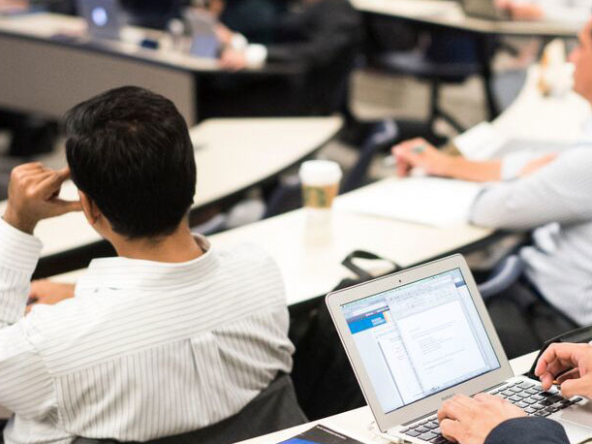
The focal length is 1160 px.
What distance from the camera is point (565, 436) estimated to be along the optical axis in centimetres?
146

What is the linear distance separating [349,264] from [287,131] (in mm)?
1940

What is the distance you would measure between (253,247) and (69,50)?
4275 mm

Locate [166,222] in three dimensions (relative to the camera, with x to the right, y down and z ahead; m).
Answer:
(-0.21, 0.00, 1.95)

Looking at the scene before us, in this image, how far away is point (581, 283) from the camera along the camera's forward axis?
2878 millimetres

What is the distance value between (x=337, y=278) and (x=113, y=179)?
2.83 feet

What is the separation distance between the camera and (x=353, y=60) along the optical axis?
255 inches

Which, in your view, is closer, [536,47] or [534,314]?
[534,314]

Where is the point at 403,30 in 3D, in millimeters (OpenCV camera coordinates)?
(735, -1313, 7929)

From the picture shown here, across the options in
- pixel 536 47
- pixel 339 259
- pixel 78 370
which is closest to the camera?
pixel 78 370

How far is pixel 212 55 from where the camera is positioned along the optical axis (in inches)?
224

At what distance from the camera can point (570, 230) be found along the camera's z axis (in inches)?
115

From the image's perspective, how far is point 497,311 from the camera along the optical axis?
2889mm

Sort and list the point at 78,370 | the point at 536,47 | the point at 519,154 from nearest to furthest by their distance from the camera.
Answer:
the point at 78,370 < the point at 519,154 < the point at 536,47

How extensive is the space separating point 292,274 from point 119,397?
0.85 m

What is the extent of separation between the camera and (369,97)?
8.46 metres

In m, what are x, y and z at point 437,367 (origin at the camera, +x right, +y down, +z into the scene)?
(0.21, 0.22, 1.74)

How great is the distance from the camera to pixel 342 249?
2.87 m

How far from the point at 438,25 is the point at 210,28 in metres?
1.78

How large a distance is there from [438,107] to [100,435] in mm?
5337

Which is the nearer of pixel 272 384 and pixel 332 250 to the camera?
pixel 272 384

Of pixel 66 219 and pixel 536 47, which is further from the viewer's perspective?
pixel 536 47

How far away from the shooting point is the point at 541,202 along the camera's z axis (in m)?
2.86
